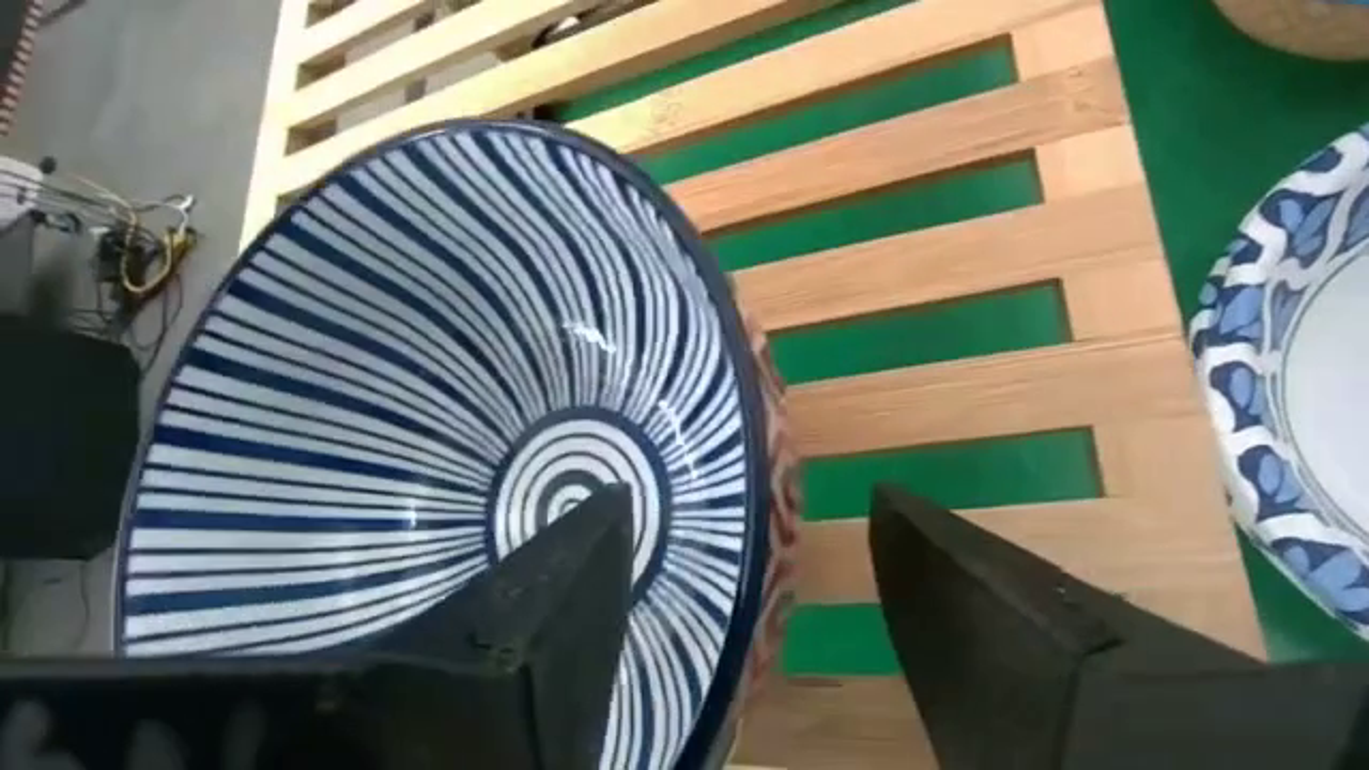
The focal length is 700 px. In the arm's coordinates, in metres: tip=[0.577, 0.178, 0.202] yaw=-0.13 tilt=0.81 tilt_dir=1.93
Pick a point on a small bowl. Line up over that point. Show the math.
Small bowl: at (452, 407)
Spot straight below the gripper: (792, 528)
Gap right in the picture ≈ -0.065 m
Gap up in the picture ≈ 0.026 m
Picture right, in the arm's axes = (cos(yaw), sin(yaw)) = (cos(-0.13), sin(-0.13)) = (0.992, -0.130)
Picture up, in the arm's axes = (-sin(yaw), cos(yaw)) = (0.130, 0.992)
Move = gap right × picture right + gap up × picture up = -0.065 × (0.992, -0.130) + 0.026 × (0.130, 0.992) = (-0.061, 0.034) m
New position = tip + move = (0.577, 0.178) + (-0.061, 0.034) = (0.516, 0.212) m
Distance to move = √((-0.061)² + 0.034²) = 0.070 m
Lined up to begin with (within 0.02 m)? 0.070 ≥ 0.02, so no
